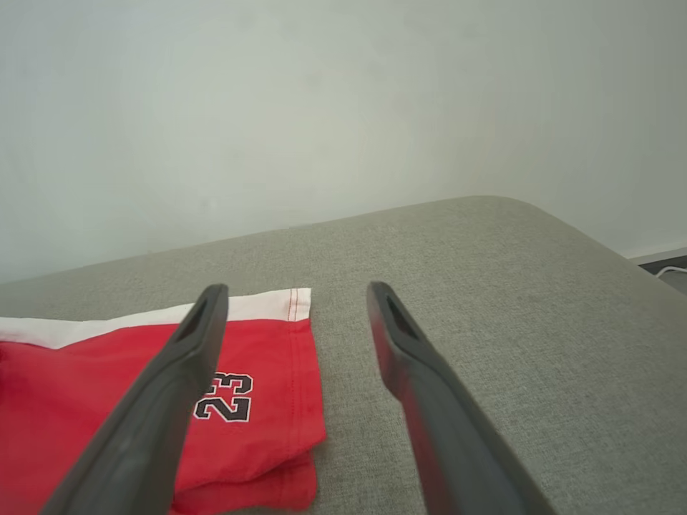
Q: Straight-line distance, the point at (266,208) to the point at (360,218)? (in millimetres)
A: 208 mm
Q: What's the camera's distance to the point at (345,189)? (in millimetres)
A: 605 mm
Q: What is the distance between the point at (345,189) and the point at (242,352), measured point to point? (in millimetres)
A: 416 mm
